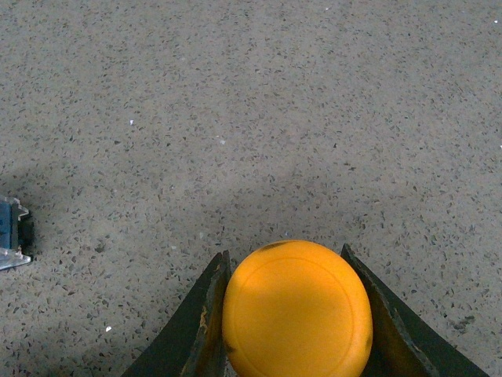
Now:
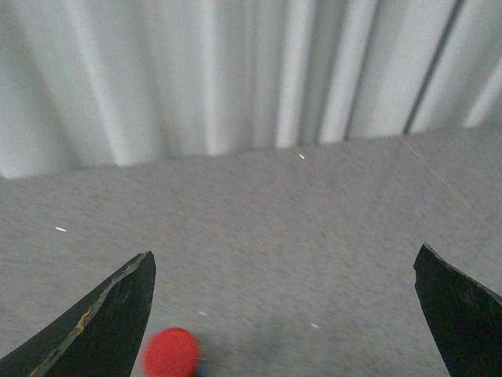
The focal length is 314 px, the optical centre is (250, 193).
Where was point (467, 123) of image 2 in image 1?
out of view
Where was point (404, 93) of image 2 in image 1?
out of view
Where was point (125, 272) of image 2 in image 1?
on the gripper
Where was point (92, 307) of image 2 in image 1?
on the gripper
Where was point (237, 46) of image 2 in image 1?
out of view
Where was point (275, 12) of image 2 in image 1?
out of view
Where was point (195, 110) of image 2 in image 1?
out of view
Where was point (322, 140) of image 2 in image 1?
out of view
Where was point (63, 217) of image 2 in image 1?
out of view
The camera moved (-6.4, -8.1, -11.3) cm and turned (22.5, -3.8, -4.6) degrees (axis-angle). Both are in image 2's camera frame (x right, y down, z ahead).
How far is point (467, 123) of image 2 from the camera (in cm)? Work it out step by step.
Same point in image 1: out of view, so can't triangulate
Estimated depth: about 59.7 cm
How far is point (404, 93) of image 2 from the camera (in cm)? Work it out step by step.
Same point in image 1: out of view, so can't triangulate
Estimated depth: about 52.0 cm
